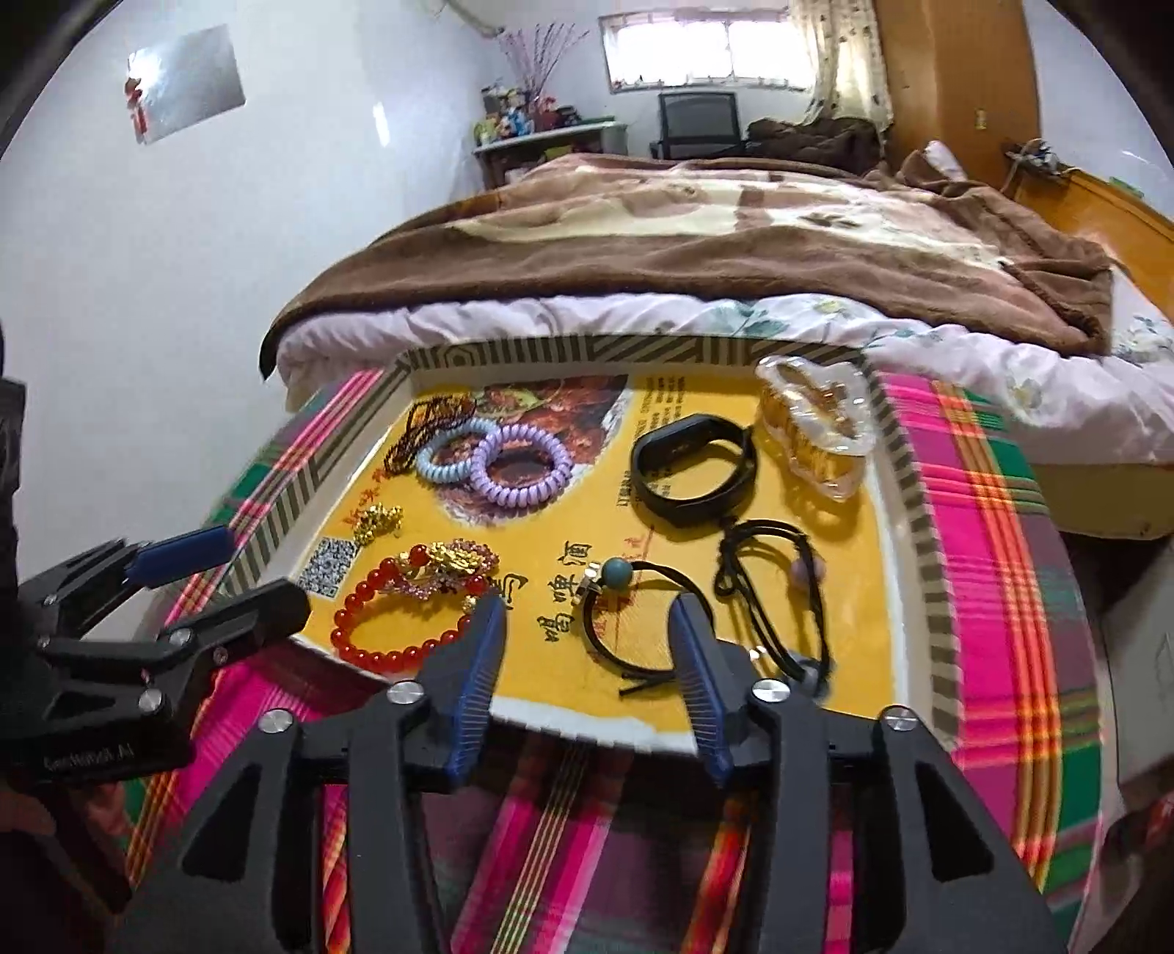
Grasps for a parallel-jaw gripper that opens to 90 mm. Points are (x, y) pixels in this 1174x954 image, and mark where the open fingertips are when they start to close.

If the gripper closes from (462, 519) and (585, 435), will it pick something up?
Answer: Yes

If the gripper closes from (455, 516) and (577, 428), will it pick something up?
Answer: Yes

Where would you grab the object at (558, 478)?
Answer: [[459, 496], [586, 447]]

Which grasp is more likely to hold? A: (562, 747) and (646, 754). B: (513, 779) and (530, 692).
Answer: B

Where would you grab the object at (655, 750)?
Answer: [[596, 785], [611, 717]]

